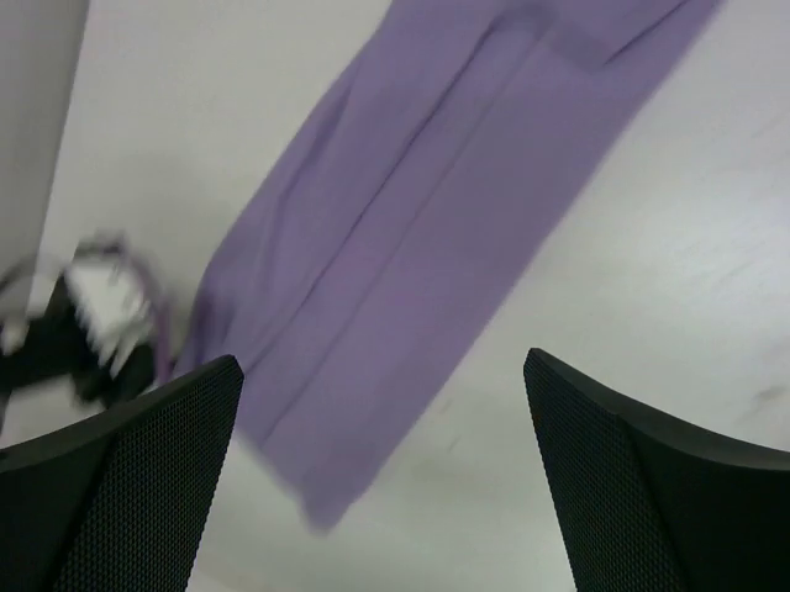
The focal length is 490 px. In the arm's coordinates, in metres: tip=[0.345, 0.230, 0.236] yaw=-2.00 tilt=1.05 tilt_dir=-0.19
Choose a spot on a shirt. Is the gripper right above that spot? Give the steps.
Shirt: pixel (420, 248)
Spot straight below the gripper: (504, 362)
Error right in the picture ~ -0.061 m
Error up in the picture ~ 0.088 m
Picture right, in the arm's axes = (cos(yaw), sin(yaw)) = (cos(-2.00), sin(-2.00)) = (-0.416, -0.909)
Picture up, in the arm's axes = (-sin(yaw), cos(yaw)) = (0.909, -0.416)
Move = error right * picture right + error up * picture up = -0.061 * (-0.416, -0.909) + 0.088 * (0.909, -0.416) = (0.105, 0.019) m
Target = tip + move = (0.345, 0.230) + (0.105, 0.019) = (0.450, 0.249) m
Distance to move = sqrt(0.105**2 + 0.019**2) = 0.107 m
Lined up (within 0.02 m)? 0.107 >= 0.02, so no
